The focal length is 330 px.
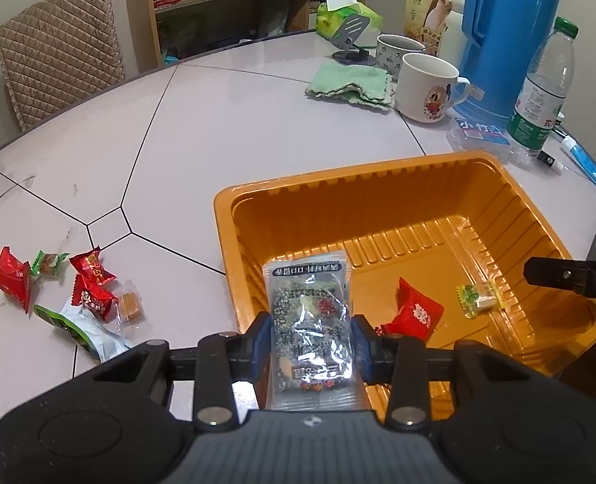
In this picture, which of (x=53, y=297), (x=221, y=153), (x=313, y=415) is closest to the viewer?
(x=313, y=415)

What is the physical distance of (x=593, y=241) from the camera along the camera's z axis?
0.32 m

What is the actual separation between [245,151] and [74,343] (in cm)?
28.0

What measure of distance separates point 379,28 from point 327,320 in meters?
0.66

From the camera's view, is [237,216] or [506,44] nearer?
[237,216]

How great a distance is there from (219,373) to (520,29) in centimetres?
51.9

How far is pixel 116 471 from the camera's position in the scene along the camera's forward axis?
40 mm

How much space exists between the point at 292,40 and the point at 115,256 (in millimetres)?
598

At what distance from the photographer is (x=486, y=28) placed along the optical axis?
13.58 inches

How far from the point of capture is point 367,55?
0.58m

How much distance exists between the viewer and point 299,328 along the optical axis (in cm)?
14.1

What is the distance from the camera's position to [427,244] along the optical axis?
299 millimetres

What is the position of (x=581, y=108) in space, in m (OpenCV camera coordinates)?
(0.832, -0.398, 0.646)

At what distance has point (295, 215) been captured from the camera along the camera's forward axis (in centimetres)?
26.7

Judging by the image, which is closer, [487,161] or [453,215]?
[487,161]

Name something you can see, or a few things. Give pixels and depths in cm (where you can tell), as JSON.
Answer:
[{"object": "padded chair", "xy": [58, 65], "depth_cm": 76.7}, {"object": "orange tray", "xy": [365, 172], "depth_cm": 26.2}, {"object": "red candy", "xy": [412, 313], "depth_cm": 22.4}, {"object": "green cloth", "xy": [349, 85], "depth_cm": 43.5}, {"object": "yellow-green candy", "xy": [477, 298], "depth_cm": 25.2}, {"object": "silvery clear snack packet", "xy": [307, 295]}]

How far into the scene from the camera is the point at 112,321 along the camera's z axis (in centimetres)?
24.5

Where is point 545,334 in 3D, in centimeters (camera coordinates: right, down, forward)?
(22.2, 8.4, 22.9)
